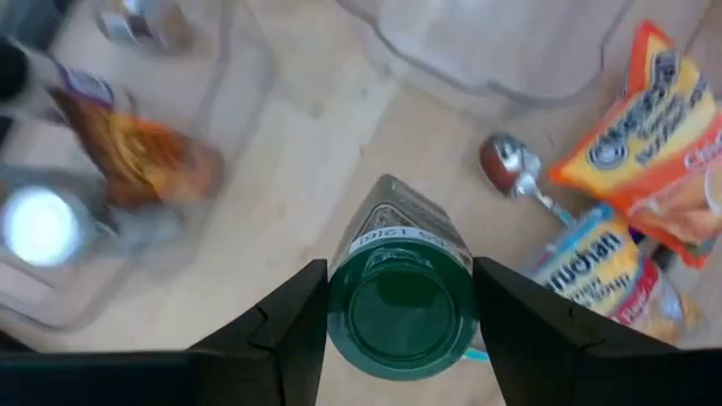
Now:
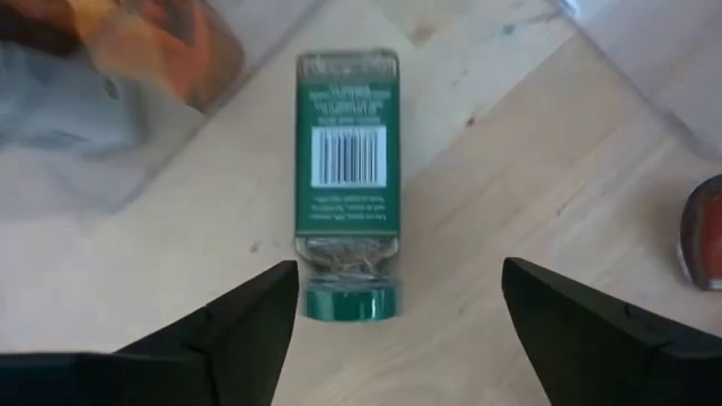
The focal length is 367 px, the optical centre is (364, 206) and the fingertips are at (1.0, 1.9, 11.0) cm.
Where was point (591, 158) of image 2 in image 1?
[433, 145]
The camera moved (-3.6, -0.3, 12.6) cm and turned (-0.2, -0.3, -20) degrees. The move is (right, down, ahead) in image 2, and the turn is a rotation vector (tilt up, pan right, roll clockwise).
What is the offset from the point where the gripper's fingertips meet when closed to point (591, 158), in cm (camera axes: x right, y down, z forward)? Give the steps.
Same point in image 1: (433, 145)
Lens distortion: small
Without the rotation = (433, 145) rotated by (0.2, 0.3, 20) degrees = (452, 171)
Parallax in x = 452 - 591 = -139 px
Pixels from centre = 452 - 364 = 88 px
Depth = (focal length × move right - pixels from centre × move ahead) / parallax = (367 × (-3.6) - 88 × 12.6) / (-139) = (-1321.2 - 1108.8) / (-139) = -2430 / (-139) = 17.5 cm
Right of the camera ≈ 11.0 cm
Down from the camera ≈ -2.3 cm
From the fingertips = (right, down, depth) - fingertips = (11.0, -2.3, 17.5) - (1.0, 1.9, 11.0) = (10.0, -4.2, 6.5) cm
Would the fingertips close on that exact spot? no
